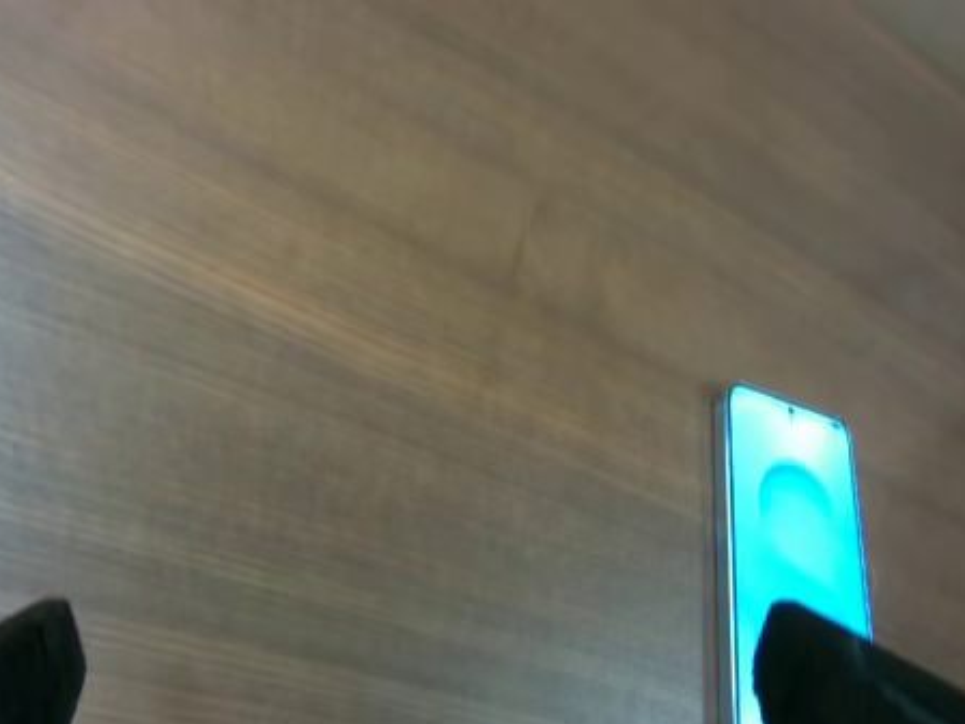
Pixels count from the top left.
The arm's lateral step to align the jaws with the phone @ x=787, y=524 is one hundred thirty-eight millimetres right.
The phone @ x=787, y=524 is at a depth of two hundred sixty-six millimetres.
